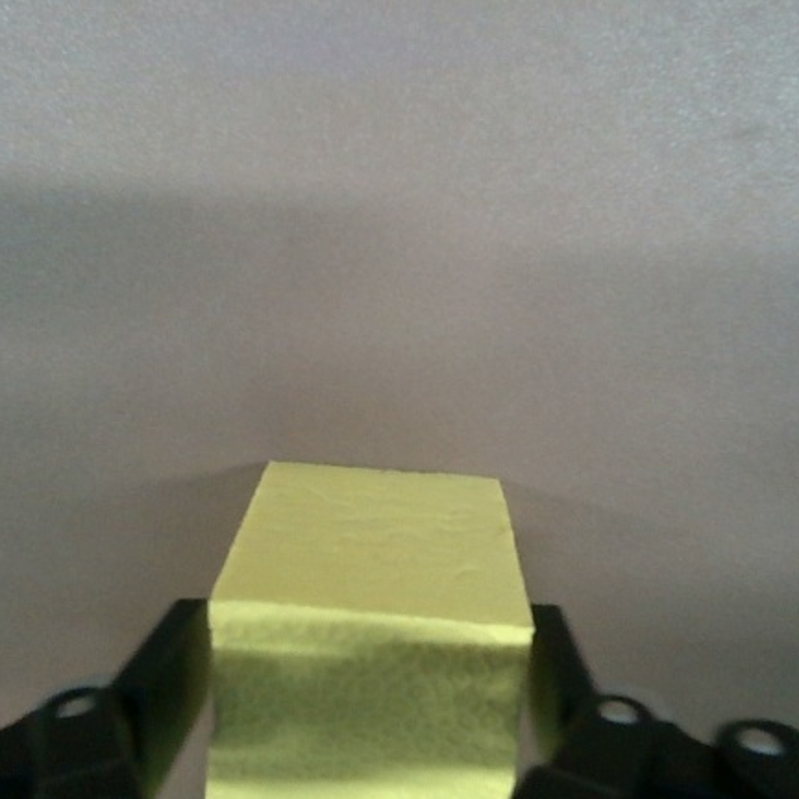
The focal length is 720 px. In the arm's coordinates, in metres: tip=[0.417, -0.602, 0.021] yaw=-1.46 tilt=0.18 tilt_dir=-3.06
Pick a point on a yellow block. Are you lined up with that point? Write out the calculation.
Yellow block: pixel (368, 646)
Going straight down, the gripper lands at: (367, 656)
Error right in the picture ≈ 0.003 m
Error up in the picture ≈ 0.028 m
Picture right, in the arm's axes = (cos(yaw), sin(yaw)) = (cos(-1.46), sin(-1.46)) = (0.111, -0.994)
Picture up, in the arm's axes = (-sin(yaw), cos(yaw)) = (0.994, 0.111)
Move = error right * picture right + error up * picture up = 0.003 * (0.111, -0.994) + 0.028 * (0.994, 0.111) = (0.028, 0.000) m
Goal = tip + move = (0.417, -0.602) + (0.028, 0.000) = (0.445, -0.602) m
Distance to move = sqrt(0.028^2 + 0.000^2) = 0.028 m
Lined up (within 0.02 m)? 0.028 >= 0.02, so no
